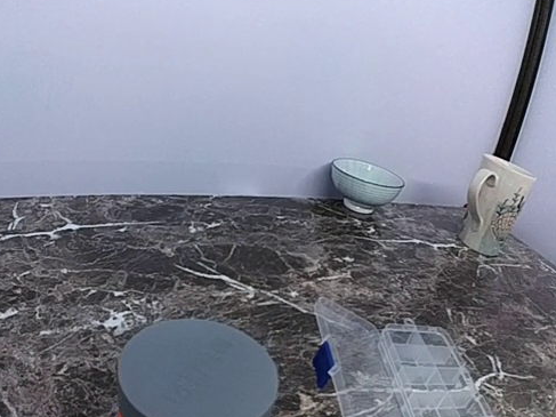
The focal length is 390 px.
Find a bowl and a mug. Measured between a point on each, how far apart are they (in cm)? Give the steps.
Bowl: at (368, 185), depth ~ 51.5 cm
Mug: at (500, 187), depth ~ 47.7 cm
Gap in the image plane ~ 19.4 cm
Depth gap = 51.5 - 47.7 = 3.8 cm
Distance = sqrt(gap in the image plane**2 + depth gap**2) = sqrt(19.4**2 + 3.8**2) = 19.8 cm
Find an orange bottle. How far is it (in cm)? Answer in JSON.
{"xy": [198, 383], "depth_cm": 11.3}
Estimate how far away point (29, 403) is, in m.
0.201
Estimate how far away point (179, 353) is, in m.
0.123
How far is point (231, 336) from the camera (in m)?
0.134
